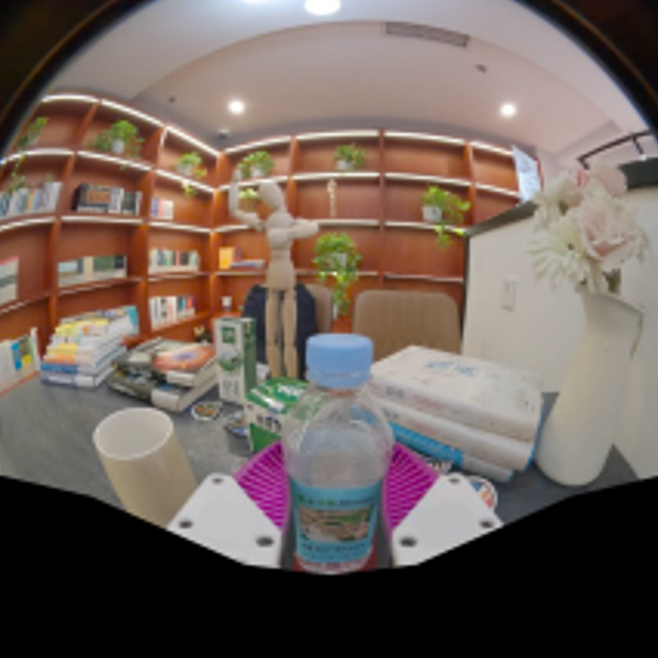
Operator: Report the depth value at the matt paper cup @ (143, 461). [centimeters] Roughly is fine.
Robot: 14 centimeters
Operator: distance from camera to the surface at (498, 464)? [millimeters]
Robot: 208 millimeters
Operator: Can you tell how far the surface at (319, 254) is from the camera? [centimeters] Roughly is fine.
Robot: 220 centimeters
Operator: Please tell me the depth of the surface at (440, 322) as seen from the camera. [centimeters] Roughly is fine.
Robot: 92 centimeters
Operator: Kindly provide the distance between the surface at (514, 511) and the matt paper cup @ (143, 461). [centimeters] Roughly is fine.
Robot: 32 centimeters
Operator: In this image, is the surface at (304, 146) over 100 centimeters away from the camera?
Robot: yes
